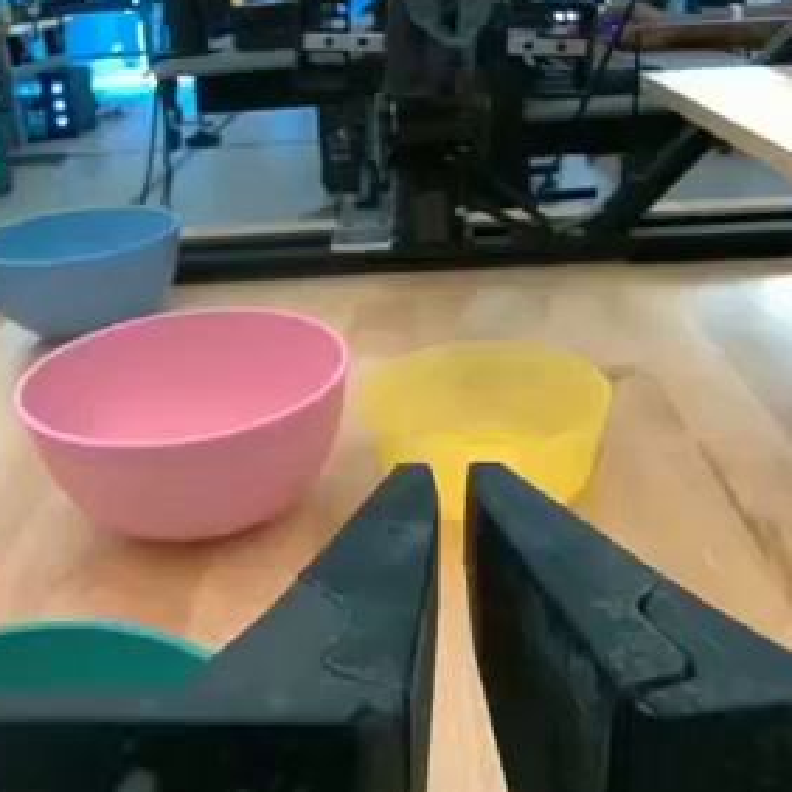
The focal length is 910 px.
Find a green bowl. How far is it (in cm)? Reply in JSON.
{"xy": [57, 655], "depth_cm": 24.9}
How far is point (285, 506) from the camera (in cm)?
40.1
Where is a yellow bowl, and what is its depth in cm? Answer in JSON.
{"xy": [481, 403], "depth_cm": 48.1}
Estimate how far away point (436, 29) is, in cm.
52.0
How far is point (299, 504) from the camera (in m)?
0.43
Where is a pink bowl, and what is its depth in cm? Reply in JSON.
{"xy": [181, 408], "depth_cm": 47.2}
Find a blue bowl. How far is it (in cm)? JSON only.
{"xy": [74, 268], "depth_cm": 59.8}
